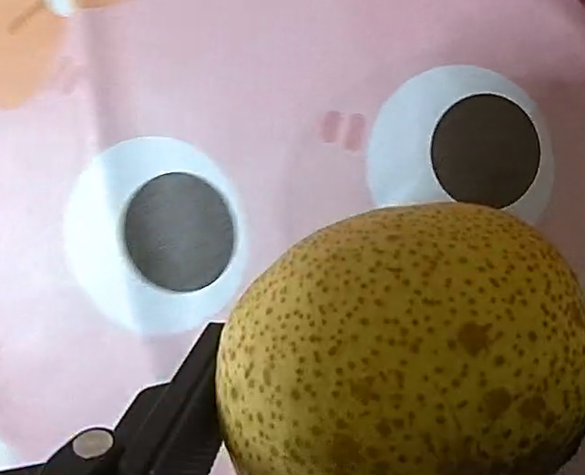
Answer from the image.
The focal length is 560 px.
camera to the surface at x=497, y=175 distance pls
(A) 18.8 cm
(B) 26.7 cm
A
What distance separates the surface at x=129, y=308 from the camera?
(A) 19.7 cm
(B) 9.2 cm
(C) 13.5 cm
A
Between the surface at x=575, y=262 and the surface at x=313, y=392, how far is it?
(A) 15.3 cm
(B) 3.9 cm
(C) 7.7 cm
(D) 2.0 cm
A
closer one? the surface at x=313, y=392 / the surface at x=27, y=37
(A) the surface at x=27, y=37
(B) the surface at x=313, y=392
B
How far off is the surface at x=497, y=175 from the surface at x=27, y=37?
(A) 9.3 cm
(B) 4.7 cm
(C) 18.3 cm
C
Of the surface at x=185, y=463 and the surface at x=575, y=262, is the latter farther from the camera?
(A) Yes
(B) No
A
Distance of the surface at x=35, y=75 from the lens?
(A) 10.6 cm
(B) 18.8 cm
B
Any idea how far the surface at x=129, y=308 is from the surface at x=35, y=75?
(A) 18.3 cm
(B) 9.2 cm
B
